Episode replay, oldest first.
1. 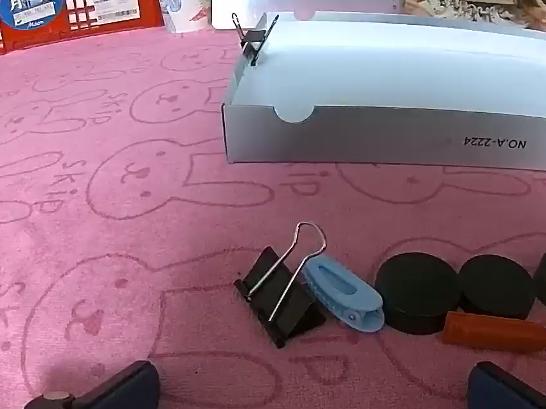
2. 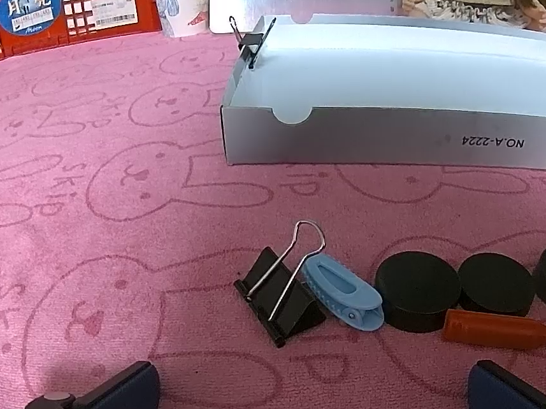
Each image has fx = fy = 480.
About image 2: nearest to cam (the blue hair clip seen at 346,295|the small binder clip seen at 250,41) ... The blue hair clip.
